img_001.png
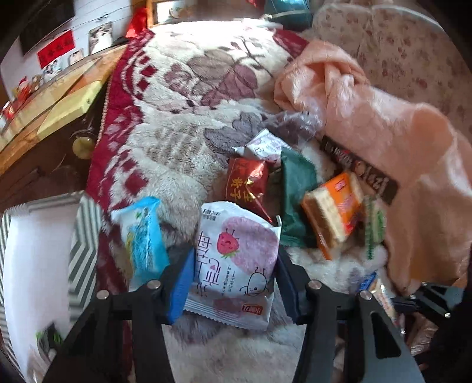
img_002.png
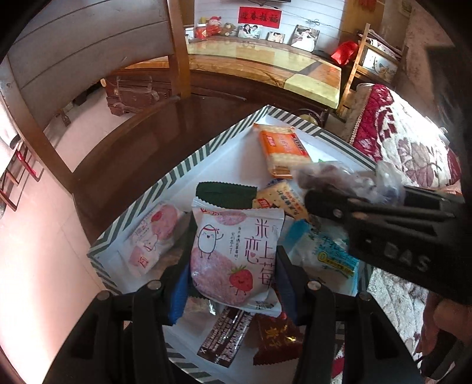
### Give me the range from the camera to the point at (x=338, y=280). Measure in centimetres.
11.2 centimetres.

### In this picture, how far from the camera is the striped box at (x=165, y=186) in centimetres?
18.0 centimetres.

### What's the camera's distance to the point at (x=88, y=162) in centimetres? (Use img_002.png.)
23.8 centimetres.

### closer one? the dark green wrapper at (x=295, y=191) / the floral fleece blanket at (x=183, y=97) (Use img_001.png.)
The dark green wrapper.

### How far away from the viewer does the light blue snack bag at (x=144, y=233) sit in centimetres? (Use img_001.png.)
12.6 centimetres.

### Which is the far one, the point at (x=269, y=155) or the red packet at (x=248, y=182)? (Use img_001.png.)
The point at (x=269, y=155).

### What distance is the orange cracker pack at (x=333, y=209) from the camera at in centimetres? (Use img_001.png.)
15.0 centimetres.

